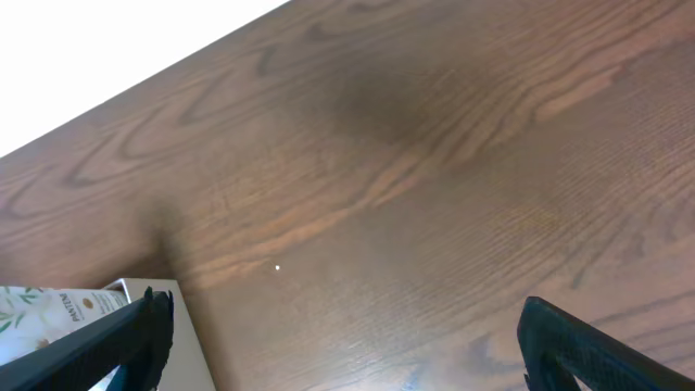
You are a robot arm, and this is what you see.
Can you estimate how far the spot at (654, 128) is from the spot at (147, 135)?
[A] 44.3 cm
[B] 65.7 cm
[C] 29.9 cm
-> B
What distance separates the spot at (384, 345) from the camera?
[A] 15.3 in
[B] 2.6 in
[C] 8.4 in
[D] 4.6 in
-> A
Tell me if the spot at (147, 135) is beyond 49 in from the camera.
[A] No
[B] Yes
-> A
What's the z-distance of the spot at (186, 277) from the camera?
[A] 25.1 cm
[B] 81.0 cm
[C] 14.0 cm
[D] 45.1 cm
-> D
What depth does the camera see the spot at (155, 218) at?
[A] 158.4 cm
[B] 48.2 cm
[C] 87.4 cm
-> B
